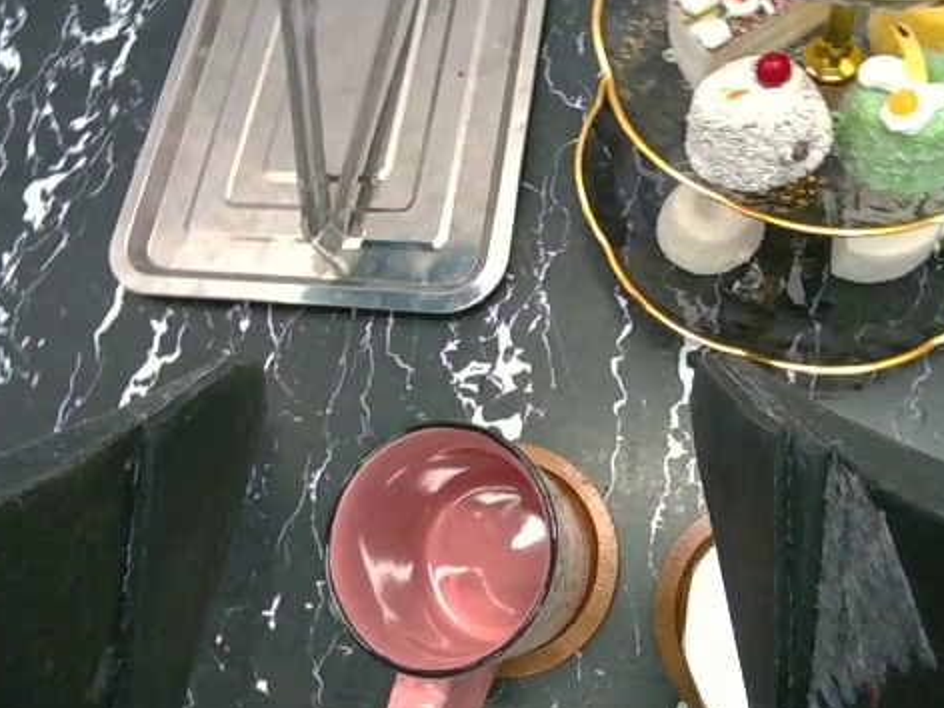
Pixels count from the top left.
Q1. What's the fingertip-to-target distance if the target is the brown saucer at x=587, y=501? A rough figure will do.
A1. 0.26 m

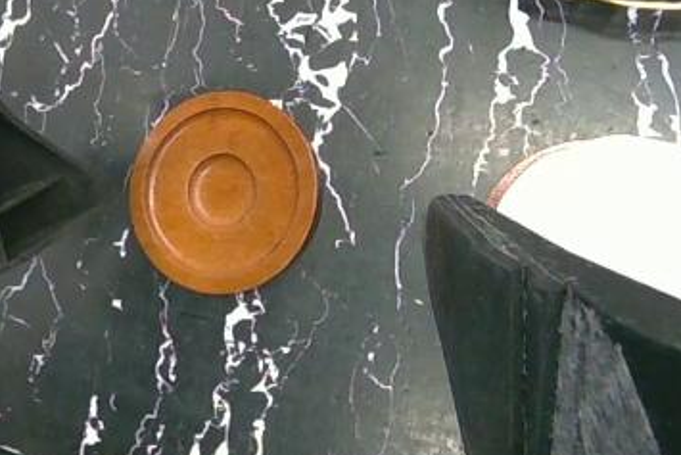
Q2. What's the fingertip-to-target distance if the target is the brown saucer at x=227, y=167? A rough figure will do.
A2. 0.27 m

